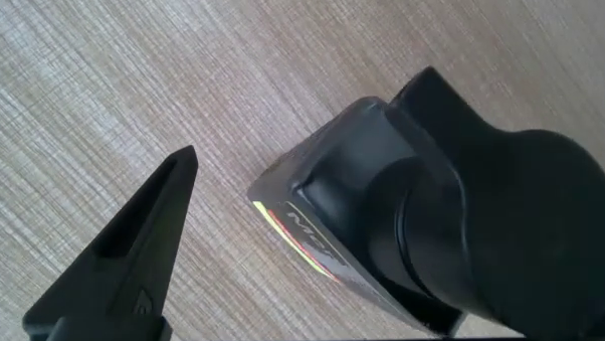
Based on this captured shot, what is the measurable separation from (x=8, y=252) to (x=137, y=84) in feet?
0.334

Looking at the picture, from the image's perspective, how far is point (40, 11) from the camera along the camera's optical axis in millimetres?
157

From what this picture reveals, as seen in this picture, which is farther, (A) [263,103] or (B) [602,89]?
(B) [602,89]

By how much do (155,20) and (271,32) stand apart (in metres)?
0.061

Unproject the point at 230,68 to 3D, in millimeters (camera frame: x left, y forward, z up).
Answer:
(39, 178, 55)

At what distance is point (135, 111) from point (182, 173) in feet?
0.278

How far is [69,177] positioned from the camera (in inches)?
6.30

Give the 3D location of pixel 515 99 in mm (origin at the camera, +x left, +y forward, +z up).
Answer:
(-142, 219, 48)

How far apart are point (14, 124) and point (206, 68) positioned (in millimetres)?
95

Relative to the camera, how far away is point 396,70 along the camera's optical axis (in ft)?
0.656

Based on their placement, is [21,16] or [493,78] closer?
[21,16]

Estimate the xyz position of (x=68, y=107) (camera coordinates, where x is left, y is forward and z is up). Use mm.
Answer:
(116, 160, 31)

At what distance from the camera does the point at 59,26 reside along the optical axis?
0.159m

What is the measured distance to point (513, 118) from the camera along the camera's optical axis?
21.9 cm

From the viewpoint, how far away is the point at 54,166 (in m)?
0.158

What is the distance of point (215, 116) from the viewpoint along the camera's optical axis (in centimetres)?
17.6

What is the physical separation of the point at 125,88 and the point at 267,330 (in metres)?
0.151

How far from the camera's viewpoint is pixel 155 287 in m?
0.084

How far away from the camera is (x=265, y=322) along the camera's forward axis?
0.598 ft

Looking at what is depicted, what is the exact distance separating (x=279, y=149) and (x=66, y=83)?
0.111m
